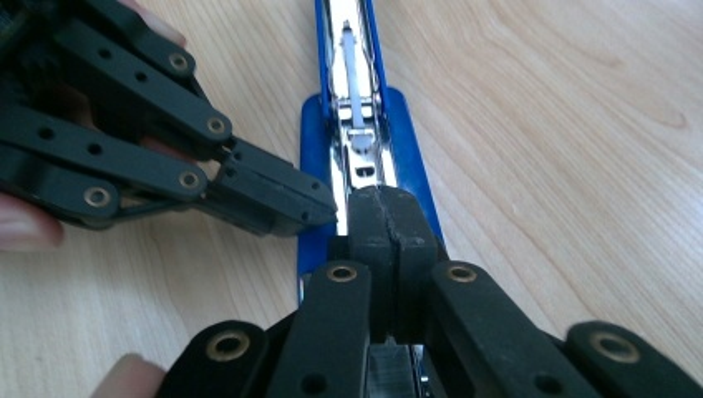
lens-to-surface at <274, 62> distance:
190 millimeters
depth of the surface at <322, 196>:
121 millimeters
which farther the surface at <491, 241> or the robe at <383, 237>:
not in view
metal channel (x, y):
<357, 158>
